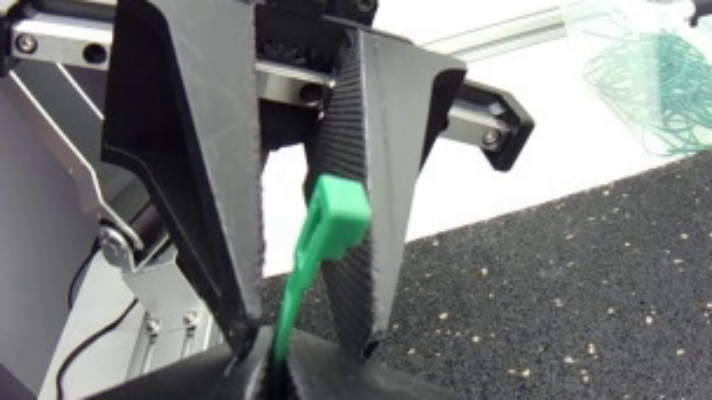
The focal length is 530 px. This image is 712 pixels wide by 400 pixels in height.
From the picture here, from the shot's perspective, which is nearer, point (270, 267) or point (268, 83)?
point (268, 83)

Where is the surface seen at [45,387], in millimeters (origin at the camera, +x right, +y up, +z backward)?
(-328, -206, -478)

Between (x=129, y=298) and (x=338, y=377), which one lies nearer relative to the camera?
(x=338, y=377)

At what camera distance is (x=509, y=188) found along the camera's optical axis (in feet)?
1.688

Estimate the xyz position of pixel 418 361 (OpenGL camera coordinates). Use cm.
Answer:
(4.8, -11.8, -37.9)

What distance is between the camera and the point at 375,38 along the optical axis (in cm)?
12.5

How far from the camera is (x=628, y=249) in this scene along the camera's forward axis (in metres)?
0.394

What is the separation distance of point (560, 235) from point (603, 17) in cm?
22.1

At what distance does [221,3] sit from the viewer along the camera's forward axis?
0.361 feet

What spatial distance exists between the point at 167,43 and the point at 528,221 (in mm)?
407

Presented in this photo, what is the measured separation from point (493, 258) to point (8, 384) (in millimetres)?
1519

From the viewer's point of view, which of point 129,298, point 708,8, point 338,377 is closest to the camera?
point 338,377

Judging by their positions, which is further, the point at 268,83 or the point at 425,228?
the point at 425,228

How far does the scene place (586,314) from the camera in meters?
0.363

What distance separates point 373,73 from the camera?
4.54 inches

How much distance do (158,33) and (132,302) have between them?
50.9 cm

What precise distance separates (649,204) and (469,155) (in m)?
0.213

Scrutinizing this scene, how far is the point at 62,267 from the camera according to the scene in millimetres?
1665

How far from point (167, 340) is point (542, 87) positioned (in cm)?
52.6

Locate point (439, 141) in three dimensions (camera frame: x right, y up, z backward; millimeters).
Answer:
(98, 68, -614)

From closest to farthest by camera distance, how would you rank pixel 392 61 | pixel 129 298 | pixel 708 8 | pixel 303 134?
pixel 392 61, pixel 303 134, pixel 708 8, pixel 129 298

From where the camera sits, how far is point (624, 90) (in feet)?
1.626

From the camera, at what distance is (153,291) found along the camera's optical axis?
442mm
